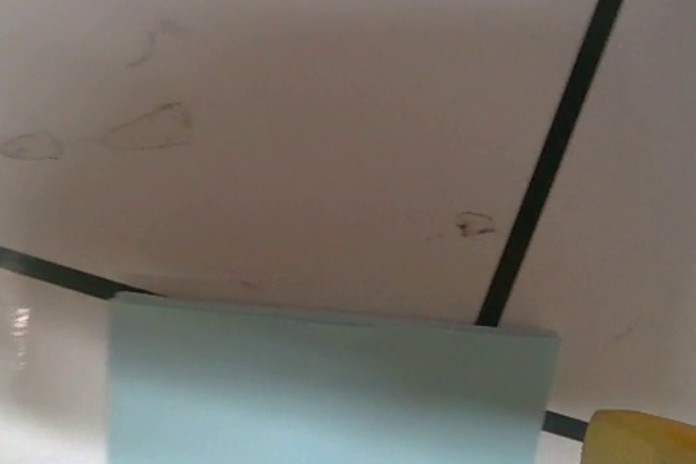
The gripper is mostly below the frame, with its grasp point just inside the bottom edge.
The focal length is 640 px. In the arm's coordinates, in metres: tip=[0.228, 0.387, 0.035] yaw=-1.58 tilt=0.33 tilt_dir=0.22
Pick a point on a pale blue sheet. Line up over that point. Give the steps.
Pale blue sheet: at (307, 440)
Spot straight below the gripper: (287, 394)
Error right in the image ~ 0.004 m
Error up in the image ~ -0.009 m
Image right, in the arm's axes = (cos(yaw), sin(yaw)) = (cos(-1.58), sin(-1.58)) = (-0.009, -1.000)
Image up, in the arm's axes = (-sin(yaw), cos(yaw)) = (1.000, -0.009)
Move = error right * image right + error up * image up = 0.004 * (-0.009, -1.000) + (-0.009) * (1.000, -0.009) = (-0.009, -0.004) m
New position = tip + move = (0.228, 0.387) + (-0.009, -0.004) = (0.219, 0.383) m
Distance to move = sqrt((-0.009)**2 + (-0.004)**2) = 0.010 m
Lined up before the move (within 0.02 m)? 0.010 < 0.02, so yes
